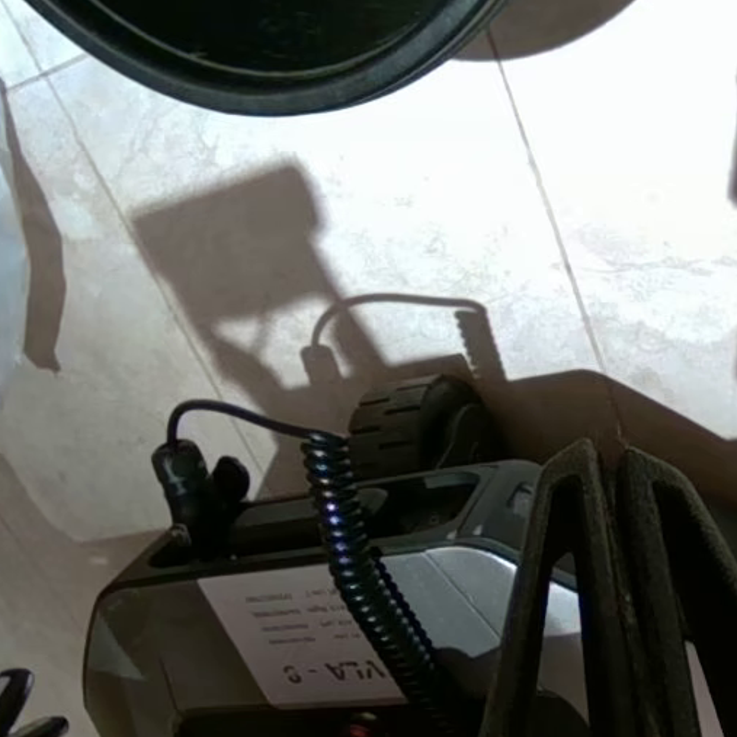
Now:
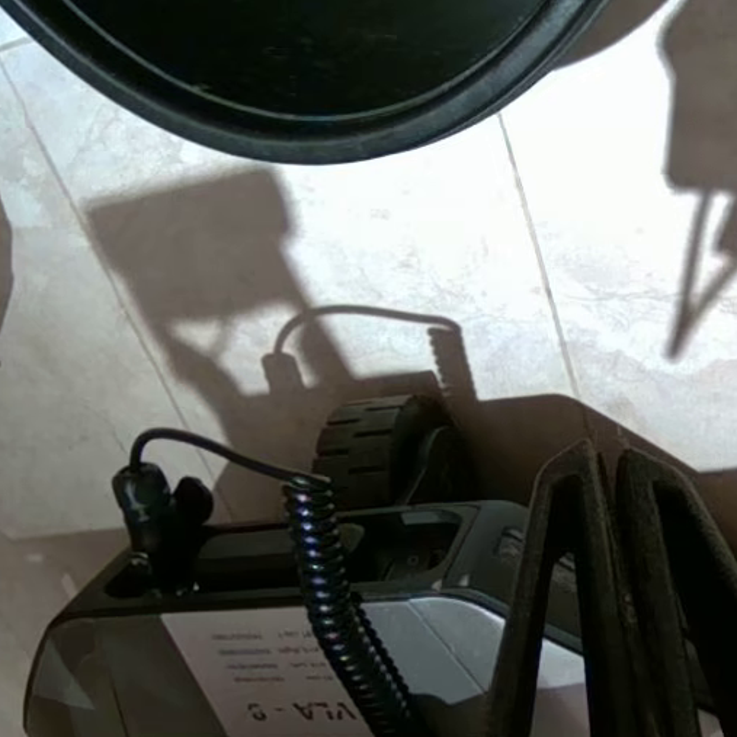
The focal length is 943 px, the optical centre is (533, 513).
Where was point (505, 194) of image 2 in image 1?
[520, 172]
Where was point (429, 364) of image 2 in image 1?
[458, 347]
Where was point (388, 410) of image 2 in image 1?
[417, 388]
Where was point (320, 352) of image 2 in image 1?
[354, 342]
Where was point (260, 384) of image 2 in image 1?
[300, 377]
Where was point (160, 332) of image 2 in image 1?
[206, 332]
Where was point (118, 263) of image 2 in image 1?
[163, 268]
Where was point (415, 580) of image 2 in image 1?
[431, 533]
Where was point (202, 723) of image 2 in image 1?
[243, 688]
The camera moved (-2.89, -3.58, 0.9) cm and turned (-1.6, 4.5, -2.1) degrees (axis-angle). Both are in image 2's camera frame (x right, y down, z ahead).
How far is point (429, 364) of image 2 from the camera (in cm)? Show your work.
Match in image 1: (458, 347)
Lens distortion: small
Corrected for the turn = (458, 347) rotated by (1.6, -4.5, 2.1) degrees = (389, 314)
Parallax in y = 314 - 364 = -50 px
Pixels from centre = 314 - 513 = -199 px
Depth = (focal length * move down - pixels from centre * move ahead) / parallax = (943 * (-3.58) - (-199) * 0.9) / (-50) = (-3375.94 - (-179.1)) / (-50) = -3196.84 / (-50) = 63.9 cm
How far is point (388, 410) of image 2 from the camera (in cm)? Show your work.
Match in image 1: (417, 388)
Lens distortion: small
Corrected for the turn = (417, 388) rotated by (1.6, -4.5, 2.1) degrees = (346, 354)
Parallax in y = 354 - 410 = -56 px
Pixels from centre = 354 - 513 = -159 px
Depth = (focal length * move down - pixels from centre * move ahead) / parallax = (943 * (-3.58) - (-159) * 0.9) / (-56) = (-3375.94 - (-143.1)) / (-56) = -3232.84 / (-56) = 57.7 cm
